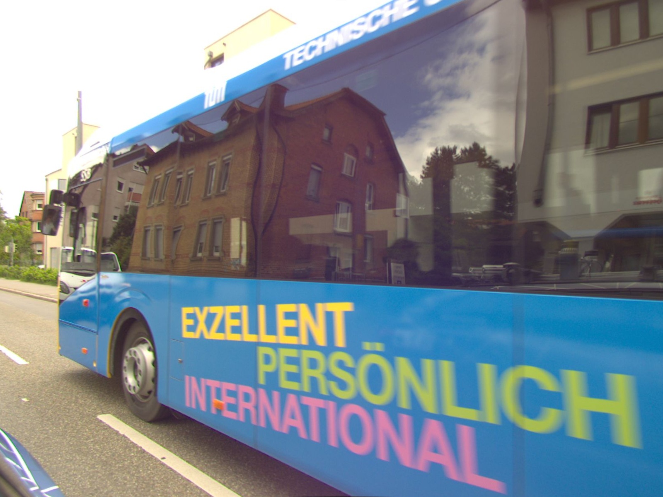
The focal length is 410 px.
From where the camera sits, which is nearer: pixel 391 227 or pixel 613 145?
pixel 391 227

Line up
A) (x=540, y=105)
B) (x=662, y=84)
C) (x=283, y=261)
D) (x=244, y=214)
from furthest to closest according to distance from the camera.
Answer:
(x=283, y=261), (x=244, y=214), (x=540, y=105), (x=662, y=84)

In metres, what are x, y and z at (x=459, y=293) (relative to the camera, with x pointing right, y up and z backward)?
(1.20, -0.41, -3.85)

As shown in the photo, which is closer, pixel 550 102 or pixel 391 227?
pixel 391 227

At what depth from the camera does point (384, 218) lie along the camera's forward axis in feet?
6.43

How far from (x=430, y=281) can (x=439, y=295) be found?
635 mm

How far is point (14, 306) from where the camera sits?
47.0 ft

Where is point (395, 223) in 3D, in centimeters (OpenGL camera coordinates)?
(31, 12, -199)

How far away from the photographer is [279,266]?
3.38m

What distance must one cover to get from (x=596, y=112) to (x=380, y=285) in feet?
7.39

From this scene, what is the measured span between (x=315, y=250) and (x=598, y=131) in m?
2.72

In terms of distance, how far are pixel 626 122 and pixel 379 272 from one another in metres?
2.41

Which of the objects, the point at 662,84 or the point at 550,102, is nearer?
the point at 662,84

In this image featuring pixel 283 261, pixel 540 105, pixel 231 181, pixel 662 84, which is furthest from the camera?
pixel 283 261

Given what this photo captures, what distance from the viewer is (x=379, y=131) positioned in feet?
6.75

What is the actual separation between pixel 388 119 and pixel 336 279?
2555 millimetres

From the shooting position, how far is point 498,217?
1.67m

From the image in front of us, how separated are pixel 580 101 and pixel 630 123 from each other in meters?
0.27

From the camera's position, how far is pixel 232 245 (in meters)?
3.17

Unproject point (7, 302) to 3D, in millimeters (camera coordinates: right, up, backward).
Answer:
(-11831, -1928, -15493)

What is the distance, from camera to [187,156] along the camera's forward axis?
4137mm

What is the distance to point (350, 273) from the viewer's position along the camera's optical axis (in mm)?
4246

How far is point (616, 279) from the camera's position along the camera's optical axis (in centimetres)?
137
